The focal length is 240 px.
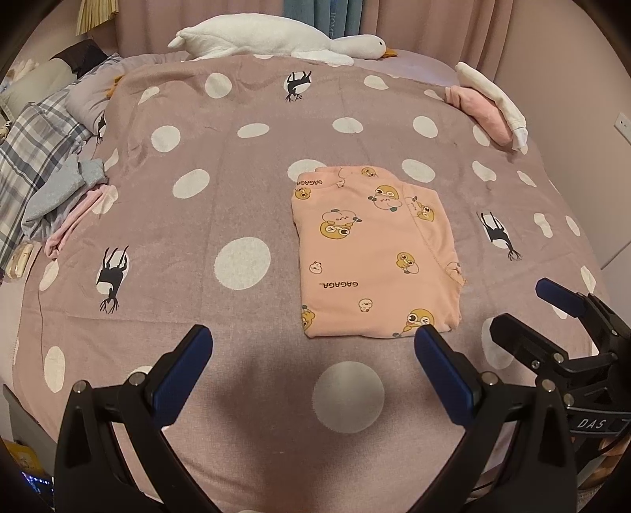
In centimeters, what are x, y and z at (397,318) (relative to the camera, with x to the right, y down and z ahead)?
(7.9, 5.8, 21.8)

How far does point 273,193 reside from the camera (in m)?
0.33

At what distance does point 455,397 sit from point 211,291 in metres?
0.24

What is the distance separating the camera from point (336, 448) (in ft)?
0.54

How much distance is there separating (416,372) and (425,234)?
0.526ft

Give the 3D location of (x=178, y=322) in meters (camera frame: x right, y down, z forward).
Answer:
(-0.146, 0.069, 0.222)

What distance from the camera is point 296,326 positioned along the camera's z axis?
228 mm

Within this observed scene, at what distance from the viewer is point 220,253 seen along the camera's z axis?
27.3 cm

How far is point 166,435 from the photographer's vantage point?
0.498 ft

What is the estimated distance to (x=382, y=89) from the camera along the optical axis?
480 mm

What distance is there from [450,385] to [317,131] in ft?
1.58

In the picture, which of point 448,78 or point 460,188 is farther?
point 448,78

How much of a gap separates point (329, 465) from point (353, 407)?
6.2cm

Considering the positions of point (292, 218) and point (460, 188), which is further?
point (460, 188)

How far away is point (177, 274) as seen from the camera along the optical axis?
0.25 m

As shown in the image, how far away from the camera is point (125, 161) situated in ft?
1.18

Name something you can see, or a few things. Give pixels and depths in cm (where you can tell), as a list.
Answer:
- mauve polka-dot bedspread (237,178): 35.1 cm
- white goose plush (276,40)
- small pink garment (375,253): 25.1 cm

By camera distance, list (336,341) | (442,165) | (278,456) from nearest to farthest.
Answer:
(278,456), (336,341), (442,165)
